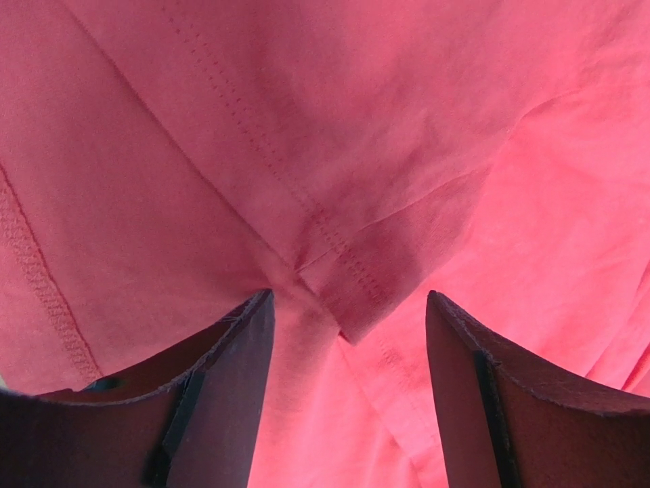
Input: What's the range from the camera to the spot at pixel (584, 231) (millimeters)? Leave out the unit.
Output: 208
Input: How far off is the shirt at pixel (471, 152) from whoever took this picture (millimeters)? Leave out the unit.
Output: 151
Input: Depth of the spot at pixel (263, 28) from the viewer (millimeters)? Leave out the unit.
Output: 116
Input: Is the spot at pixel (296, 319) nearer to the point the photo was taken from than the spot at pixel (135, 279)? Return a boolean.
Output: False
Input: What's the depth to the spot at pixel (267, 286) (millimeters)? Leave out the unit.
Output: 152
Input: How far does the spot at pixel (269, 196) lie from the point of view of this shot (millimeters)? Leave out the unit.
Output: 136
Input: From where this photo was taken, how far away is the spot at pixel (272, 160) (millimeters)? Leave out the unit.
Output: 132
